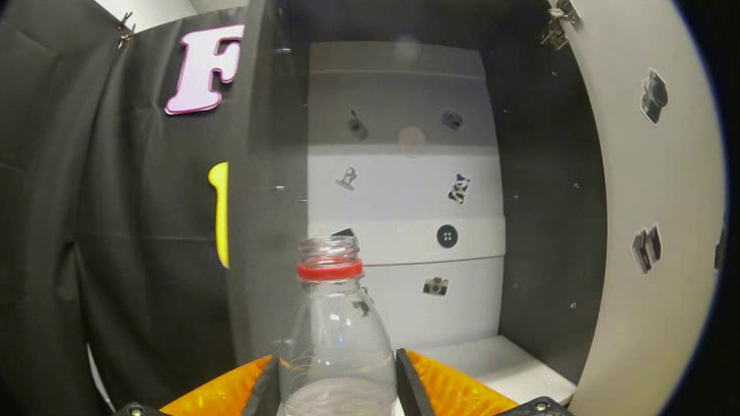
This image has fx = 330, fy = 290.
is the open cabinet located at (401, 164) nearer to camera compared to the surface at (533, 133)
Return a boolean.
false
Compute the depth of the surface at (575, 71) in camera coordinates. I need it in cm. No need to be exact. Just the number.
29
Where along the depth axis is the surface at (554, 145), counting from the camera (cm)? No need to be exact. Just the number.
37
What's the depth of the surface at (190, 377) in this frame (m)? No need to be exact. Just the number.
0.62
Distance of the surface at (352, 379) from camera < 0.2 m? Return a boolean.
true
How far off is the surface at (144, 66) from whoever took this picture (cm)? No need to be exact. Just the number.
78
